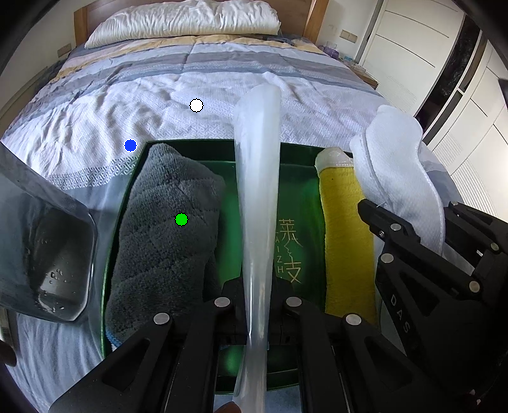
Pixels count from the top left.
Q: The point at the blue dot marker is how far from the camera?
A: about 8.6in
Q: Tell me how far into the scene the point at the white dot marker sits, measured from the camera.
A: about 11.0in
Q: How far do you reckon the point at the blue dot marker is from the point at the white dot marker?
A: about 5.1in
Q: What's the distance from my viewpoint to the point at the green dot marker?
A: about 4.7in
